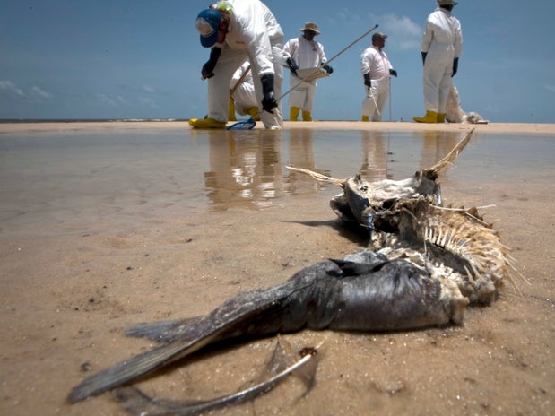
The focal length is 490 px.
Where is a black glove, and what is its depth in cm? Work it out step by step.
Position in the image: (268, 93)
Edges: (266, 74), (270, 112)
Apparent size = √((270 − 266)² + (112 − 74)²) = 38 px
Actual size ≈ 32.9 cm
Depth = focal length × actual size / apparent size = 490 × 32.9 / 38 = 424.2 cm
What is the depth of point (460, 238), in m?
1.288
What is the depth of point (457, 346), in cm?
110.7
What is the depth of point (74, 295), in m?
1.228
